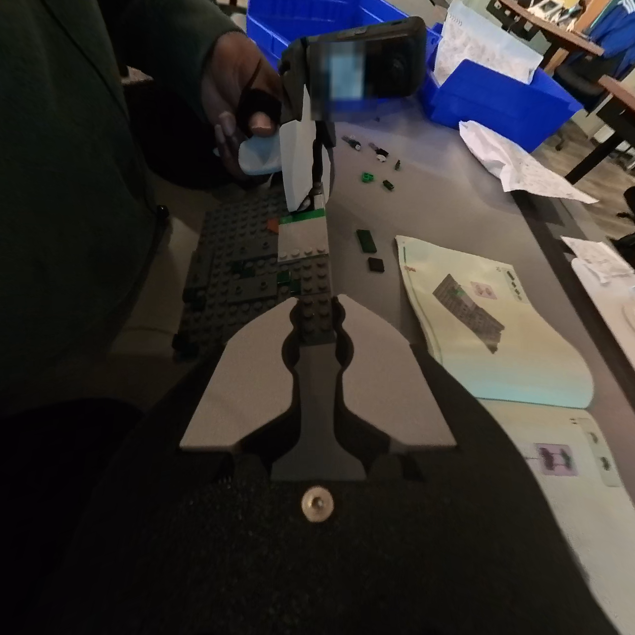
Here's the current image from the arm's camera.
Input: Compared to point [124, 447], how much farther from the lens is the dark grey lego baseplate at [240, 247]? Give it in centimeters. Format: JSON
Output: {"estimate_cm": 11.2}
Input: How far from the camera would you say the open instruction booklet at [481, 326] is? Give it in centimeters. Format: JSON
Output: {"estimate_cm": 26.4}
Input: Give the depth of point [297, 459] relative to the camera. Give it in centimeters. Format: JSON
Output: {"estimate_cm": 17.6}
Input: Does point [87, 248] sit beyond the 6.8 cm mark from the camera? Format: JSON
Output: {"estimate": true}
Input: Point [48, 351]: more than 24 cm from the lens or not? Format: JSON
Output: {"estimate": false}
